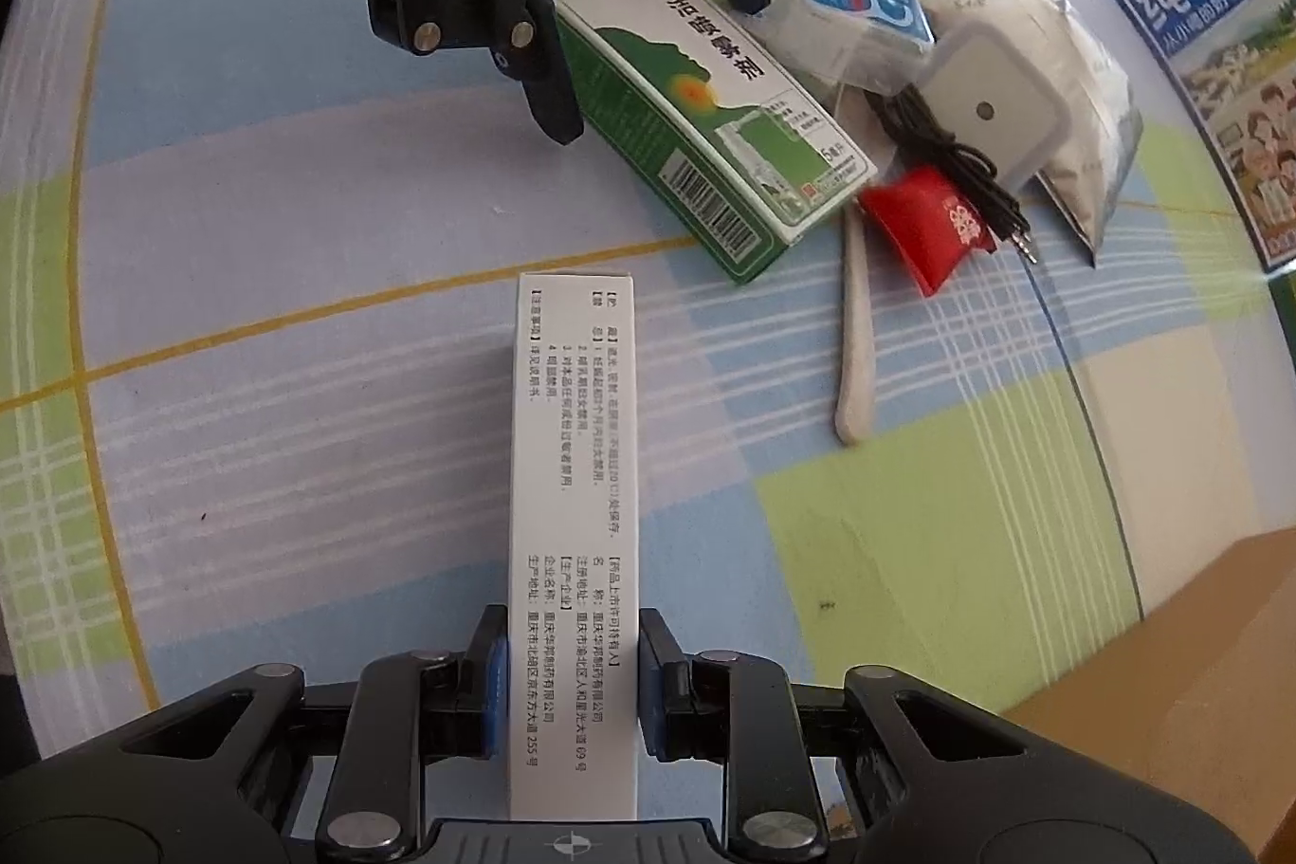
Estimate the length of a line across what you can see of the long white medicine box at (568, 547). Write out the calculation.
Actual size ≈ 2.2 cm
Edge pixels: (509, 547), (638, 547)
Apparent size = 638 - 509 = 129 px
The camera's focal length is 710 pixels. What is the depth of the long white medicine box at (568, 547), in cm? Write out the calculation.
Distance from the camera = focal length · actual size / apparent size = 710 · 2.2 / 129 = 12.1 cm
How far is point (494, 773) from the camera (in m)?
0.136
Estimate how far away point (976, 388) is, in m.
0.194
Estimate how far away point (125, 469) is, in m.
0.144
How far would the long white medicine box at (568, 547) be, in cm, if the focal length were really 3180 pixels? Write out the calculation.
Distance from the camera = focal length · actual size / apparent size = 3180 · 2.2 / 129 = 54.2 cm
